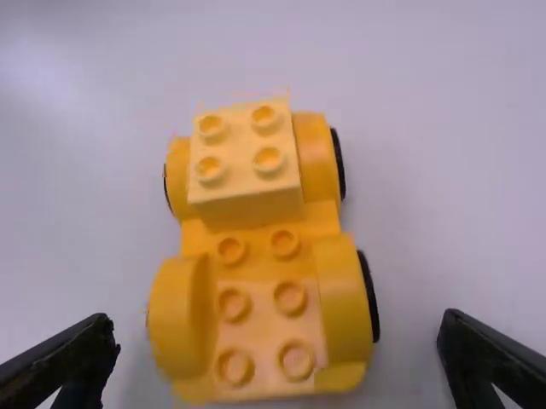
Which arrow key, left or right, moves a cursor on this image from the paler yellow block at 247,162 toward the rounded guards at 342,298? right
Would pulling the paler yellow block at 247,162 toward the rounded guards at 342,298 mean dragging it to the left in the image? no
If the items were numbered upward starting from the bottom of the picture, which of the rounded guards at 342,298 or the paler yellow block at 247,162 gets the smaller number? the rounded guards
